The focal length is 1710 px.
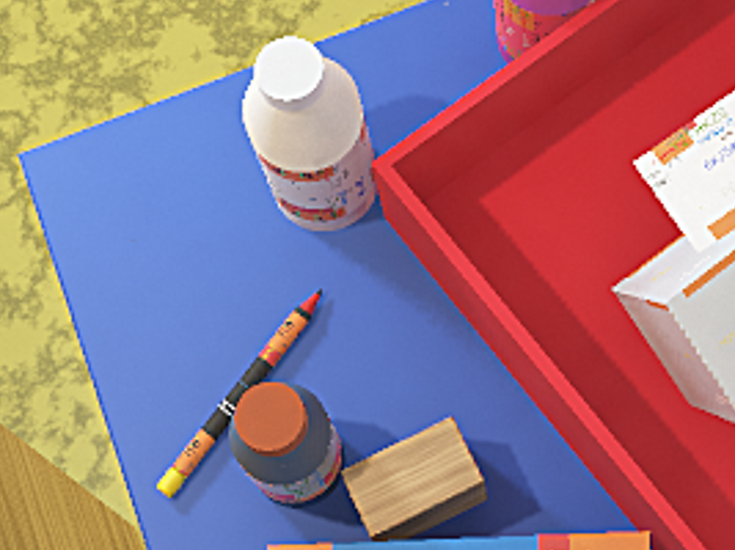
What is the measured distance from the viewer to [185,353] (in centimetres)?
84.8

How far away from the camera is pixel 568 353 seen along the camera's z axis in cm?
82.6

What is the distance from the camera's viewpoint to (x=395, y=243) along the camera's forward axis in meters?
0.856

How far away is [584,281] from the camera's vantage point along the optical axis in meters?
0.837

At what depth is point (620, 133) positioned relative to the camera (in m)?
0.859

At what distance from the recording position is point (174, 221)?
87.0cm

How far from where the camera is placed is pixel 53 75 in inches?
73.96

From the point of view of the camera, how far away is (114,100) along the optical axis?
1.862m

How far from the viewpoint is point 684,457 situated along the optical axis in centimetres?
80.5
